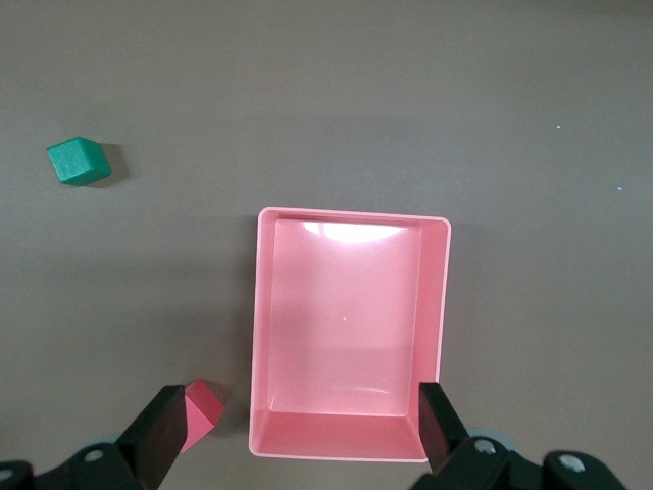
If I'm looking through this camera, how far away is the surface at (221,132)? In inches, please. 22.5 in.
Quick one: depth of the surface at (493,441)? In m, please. 0.107 m.
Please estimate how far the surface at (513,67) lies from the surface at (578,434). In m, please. 0.572 m.
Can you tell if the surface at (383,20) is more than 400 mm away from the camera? Yes.
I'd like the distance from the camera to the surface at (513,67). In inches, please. 22.6 in.
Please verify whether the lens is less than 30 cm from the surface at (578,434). No.
